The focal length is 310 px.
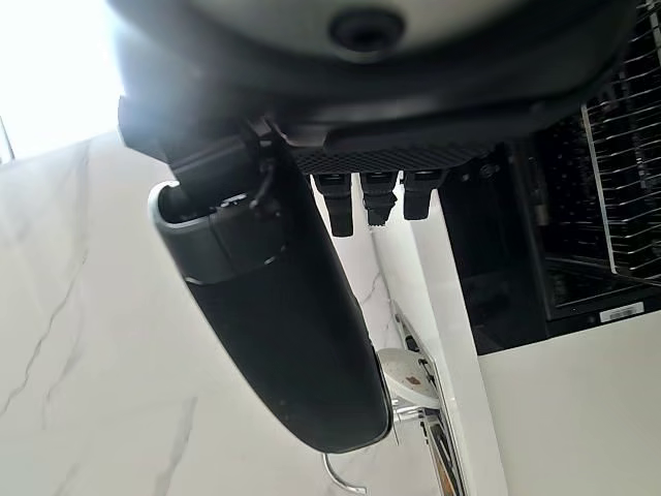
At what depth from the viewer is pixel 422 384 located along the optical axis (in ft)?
1.839

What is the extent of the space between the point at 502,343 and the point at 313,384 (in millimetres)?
393

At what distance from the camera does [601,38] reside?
4.1 cm

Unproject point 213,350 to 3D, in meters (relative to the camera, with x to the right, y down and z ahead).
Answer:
(-0.334, 0.266, 0.895)

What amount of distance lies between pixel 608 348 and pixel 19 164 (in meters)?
1.367

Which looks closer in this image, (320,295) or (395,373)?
(320,295)

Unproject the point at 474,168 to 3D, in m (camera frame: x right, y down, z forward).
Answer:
(0.176, -0.108, 0.373)

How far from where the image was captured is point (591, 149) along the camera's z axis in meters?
0.372

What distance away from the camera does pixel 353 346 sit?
0.077m

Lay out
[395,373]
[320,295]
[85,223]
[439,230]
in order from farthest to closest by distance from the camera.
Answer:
[85,223] > [395,373] > [439,230] > [320,295]

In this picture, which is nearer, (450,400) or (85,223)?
(450,400)

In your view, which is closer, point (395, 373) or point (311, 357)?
point (311, 357)

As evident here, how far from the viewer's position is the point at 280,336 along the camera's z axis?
0.224 feet

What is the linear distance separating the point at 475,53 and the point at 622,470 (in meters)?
0.600

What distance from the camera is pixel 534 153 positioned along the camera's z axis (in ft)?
1.237

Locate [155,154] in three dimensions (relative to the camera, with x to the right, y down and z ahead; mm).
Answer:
(-36, -21, 64)

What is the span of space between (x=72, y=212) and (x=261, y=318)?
1.073 m

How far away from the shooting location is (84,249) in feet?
2.862

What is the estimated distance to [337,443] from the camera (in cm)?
9.0

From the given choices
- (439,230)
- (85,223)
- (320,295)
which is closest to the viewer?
(320,295)

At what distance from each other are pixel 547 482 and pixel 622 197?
37.6cm

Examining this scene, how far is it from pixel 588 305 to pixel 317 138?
470 mm

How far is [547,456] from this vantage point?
40.1 cm
